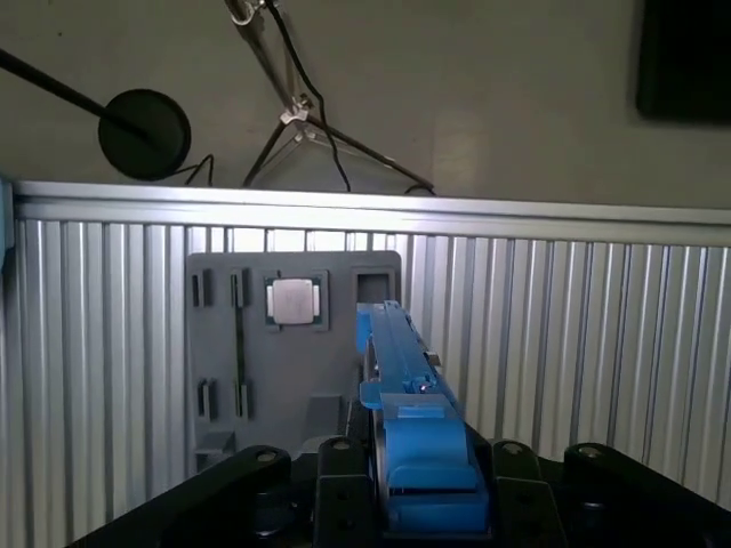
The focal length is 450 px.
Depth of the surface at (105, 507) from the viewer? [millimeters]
About 459 millimeters

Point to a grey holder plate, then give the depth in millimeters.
(227, 344), 440 millimeters

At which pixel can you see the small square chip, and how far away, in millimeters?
(292, 300), 426 millimeters

